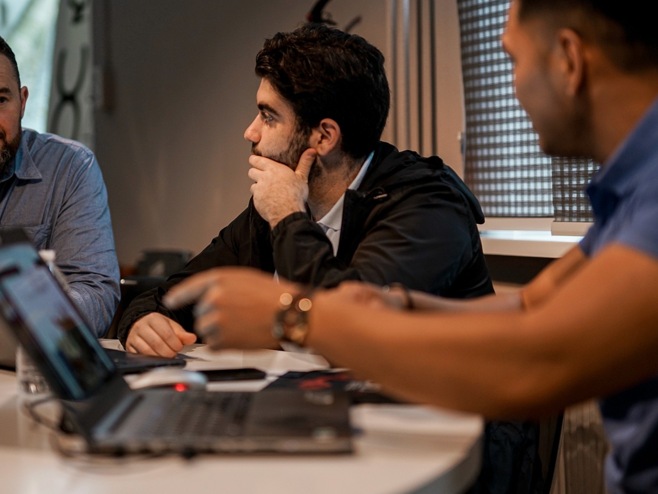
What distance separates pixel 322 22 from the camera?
9.92 ft

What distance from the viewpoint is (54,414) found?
1.11 meters

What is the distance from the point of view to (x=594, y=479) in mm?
2198

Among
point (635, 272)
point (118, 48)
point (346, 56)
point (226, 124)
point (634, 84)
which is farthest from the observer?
point (118, 48)

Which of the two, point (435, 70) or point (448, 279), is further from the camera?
point (435, 70)

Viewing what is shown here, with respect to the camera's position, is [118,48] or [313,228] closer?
[313,228]

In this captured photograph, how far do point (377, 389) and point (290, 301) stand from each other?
25 cm

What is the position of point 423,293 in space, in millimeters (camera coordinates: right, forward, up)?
(150, 1401, -75)

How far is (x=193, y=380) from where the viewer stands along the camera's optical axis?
47.0 inches

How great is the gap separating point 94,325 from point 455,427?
3.80 ft

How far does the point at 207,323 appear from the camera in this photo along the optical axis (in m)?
1.02

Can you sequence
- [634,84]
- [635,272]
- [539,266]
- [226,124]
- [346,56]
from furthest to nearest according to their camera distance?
[226,124] > [539,266] > [346,56] > [634,84] > [635,272]

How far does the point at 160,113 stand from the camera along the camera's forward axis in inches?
168

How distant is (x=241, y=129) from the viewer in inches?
145

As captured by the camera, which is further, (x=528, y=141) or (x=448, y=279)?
(x=528, y=141)

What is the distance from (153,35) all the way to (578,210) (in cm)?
270

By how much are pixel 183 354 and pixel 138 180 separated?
9.93 feet

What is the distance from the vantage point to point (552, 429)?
4.96 feet

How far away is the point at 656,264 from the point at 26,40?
216 inches

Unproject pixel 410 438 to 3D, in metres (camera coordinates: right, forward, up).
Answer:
(0.09, 0.98, -0.21)

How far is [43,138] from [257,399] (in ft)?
4.86

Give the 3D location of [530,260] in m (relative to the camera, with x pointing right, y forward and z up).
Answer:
(0.57, 2.48, -0.04)

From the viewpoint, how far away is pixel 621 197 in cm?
105
